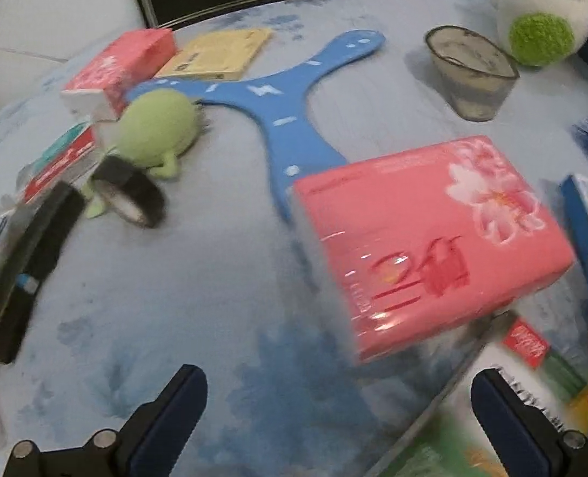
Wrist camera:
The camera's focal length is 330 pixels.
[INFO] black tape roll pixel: x=128, y=188
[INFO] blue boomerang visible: Yes
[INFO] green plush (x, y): x=157, y=125
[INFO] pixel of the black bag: Can't see any black bag
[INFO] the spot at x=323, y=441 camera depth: 138 mm
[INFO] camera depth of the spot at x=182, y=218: 213 mm
